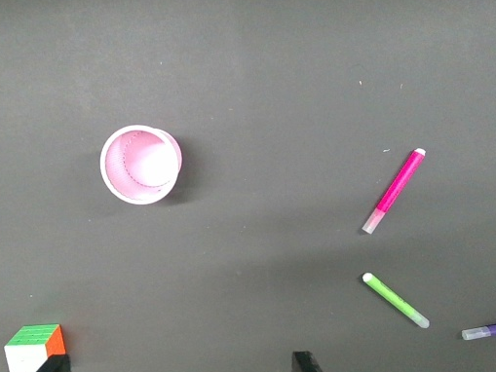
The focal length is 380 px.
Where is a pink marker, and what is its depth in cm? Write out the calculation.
Position in the image: (416, 157)
Endpoints: (366, 232), (421, 149)
Size in the image = √((421 - 366)² + (232 - 149)²) = 100 px
Real size ≈ 13.4 cm
Distance = focal length · real size / size in the image = 380 · 13.4 / 100 = 50.9 cm
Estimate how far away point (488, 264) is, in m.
0.559
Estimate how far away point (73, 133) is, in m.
0.518
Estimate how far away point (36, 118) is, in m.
0.513
